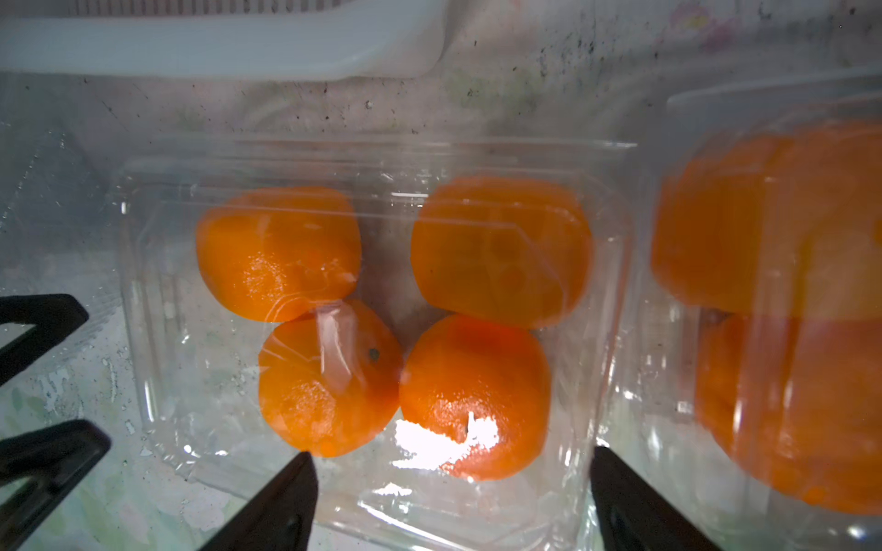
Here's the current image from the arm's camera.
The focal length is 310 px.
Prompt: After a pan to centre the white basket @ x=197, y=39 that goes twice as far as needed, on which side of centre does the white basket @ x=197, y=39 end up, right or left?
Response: right

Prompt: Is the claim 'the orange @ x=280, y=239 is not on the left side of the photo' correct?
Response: no

